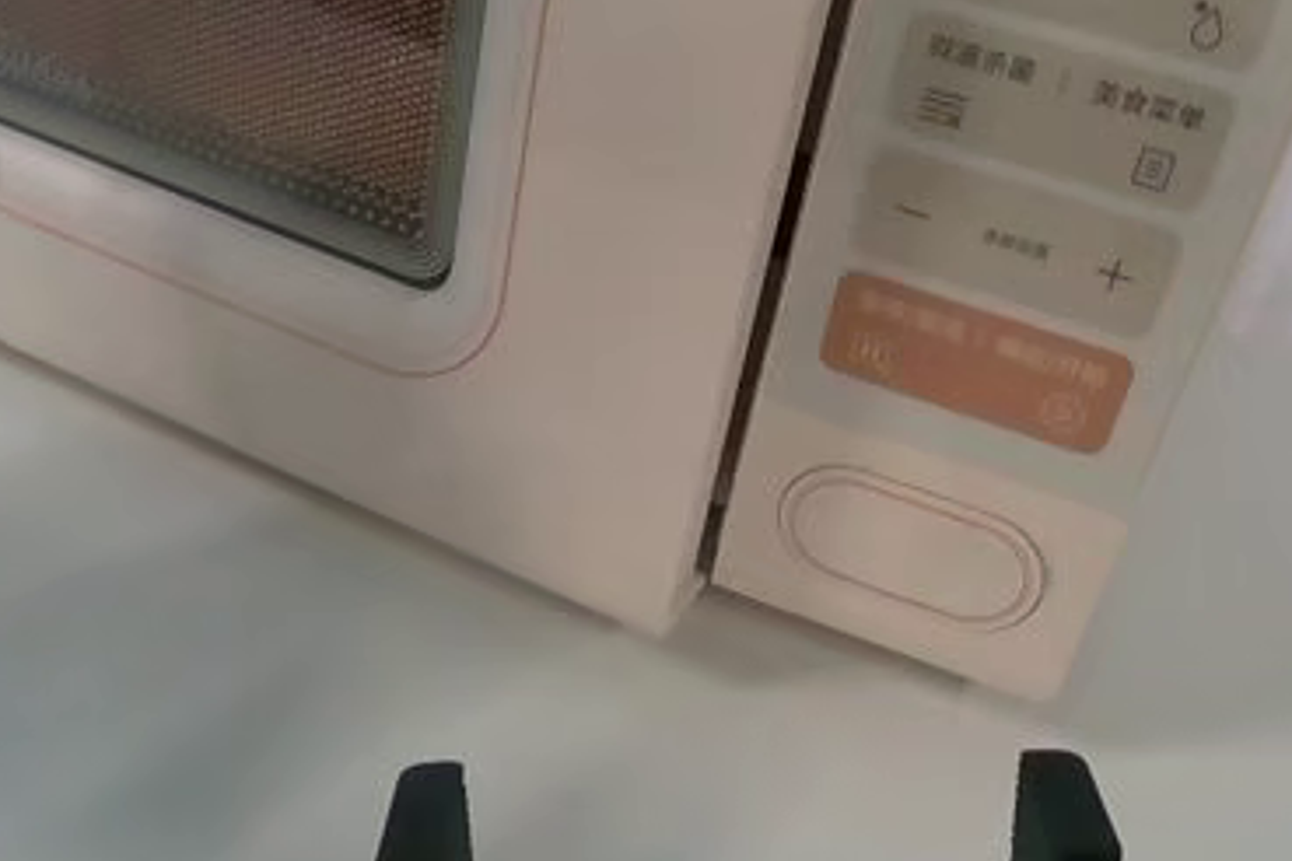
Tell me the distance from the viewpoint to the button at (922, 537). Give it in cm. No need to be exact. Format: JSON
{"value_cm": 29}
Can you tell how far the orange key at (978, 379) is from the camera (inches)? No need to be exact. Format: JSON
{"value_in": 11}
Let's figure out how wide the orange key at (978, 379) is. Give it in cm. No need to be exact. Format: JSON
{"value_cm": 2}
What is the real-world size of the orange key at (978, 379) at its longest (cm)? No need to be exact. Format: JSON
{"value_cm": 6}
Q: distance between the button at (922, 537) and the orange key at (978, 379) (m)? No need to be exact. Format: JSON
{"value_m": 0.04}
